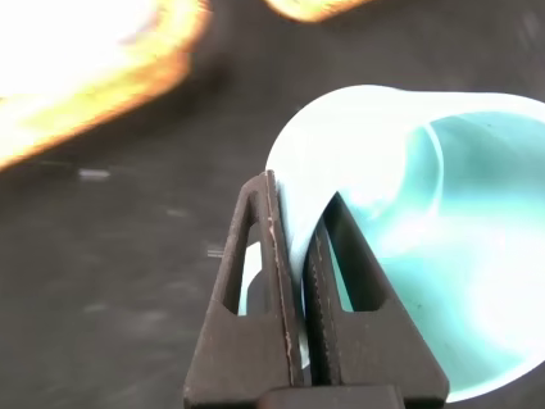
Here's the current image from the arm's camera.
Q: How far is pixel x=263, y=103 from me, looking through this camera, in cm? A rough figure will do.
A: 30 cm
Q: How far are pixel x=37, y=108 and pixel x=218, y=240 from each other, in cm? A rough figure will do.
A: 13 cm
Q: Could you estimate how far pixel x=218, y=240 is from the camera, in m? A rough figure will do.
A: 0.27 m
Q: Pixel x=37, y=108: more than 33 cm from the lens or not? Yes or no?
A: no
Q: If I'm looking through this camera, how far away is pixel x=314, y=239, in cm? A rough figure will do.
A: 9 cm
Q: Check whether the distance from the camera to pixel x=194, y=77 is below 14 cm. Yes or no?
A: no
